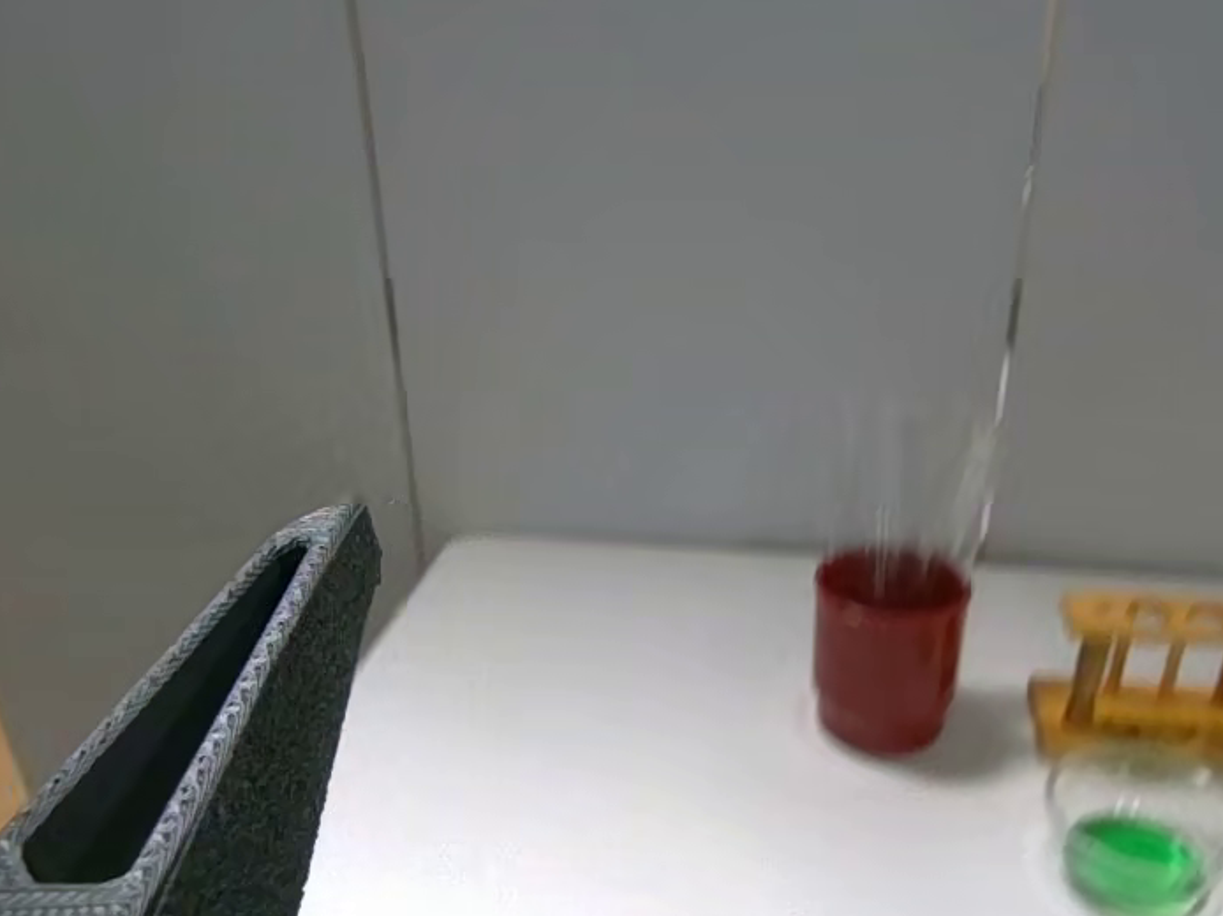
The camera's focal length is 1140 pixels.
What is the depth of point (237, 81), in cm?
69.6
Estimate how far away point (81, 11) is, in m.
0.683
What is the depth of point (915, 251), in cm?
70.7
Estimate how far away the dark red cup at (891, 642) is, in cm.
60.1
